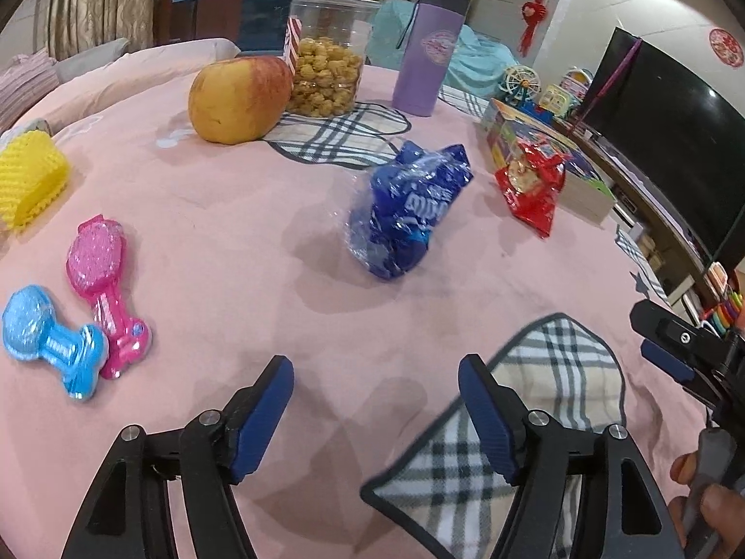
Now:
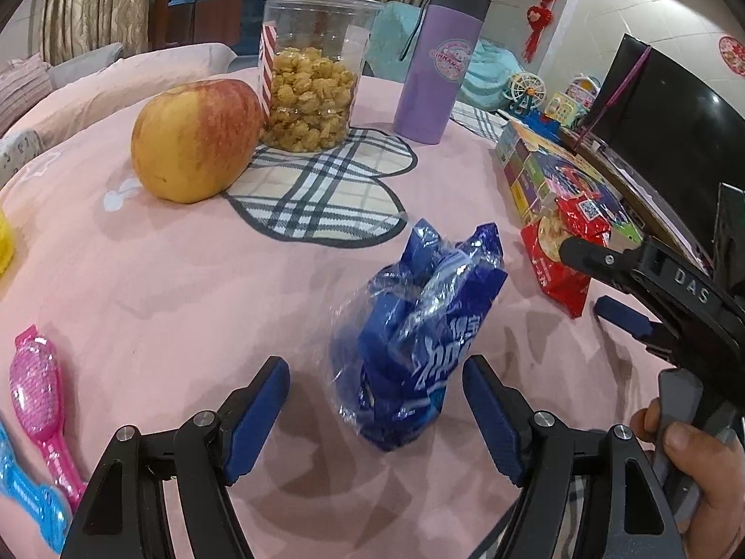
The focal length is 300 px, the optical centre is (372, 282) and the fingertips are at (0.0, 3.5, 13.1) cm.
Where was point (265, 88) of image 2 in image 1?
[290, 67]
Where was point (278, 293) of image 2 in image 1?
[309, 190]
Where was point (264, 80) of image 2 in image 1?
[290, 60]
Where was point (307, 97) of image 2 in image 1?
[324, 73]
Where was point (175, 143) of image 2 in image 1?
[231, 93]
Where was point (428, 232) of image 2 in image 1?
[415, 148]
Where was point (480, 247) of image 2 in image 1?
[450, 156]
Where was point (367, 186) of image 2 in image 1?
[371, 139]
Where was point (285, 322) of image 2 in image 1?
[315, 204]
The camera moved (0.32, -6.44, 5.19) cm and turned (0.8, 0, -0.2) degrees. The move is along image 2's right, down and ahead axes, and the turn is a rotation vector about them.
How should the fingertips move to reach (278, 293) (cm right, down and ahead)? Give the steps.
Match in image 1: (309, 190)
Lens distortion: small
Corrected for the turn = (309, 190) rotated by (-0.8, 0, 0.2) degrees = (310, 194)
Shift in y = 194 - 293 = -99 px
Pixels from centre = 194 - 282 = -88 px
Depth = (focal length × move down - pixels from centre × move ahead) / shift = (300 × (-6.44) - (-88) × 5.19) / (-99) = (-1932 - (-456.72)) / (-99) = -1475.28 / (-99) = 14.9 cm
Right of the camera ≈ -4.8 cm
Down from the camera ≈ 0.6 cm
Offset = (right, down, depth) - fingertips = (-4.8, 0.6, 14.9) - (0.0, 3.5, 13.1) = (-4.8, -2.9, 1.8) cm
Between the fingers? no
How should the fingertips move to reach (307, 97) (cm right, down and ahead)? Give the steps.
Match in image 1: (324, 73)
Lens distortion: too large to triangulate
Depth by eye ≈ 20.7 cm
Right of the camera ≈ -5.3 cm
Down from the camera ≈ -15.2 cm
Offset = (right, down, depth) - fingertips = (-5.3, -15.2, 20.7) - (0.0, 3.5, 13.1) = (-5.3, -18.7, 7.6) cm
Between the fingers? no
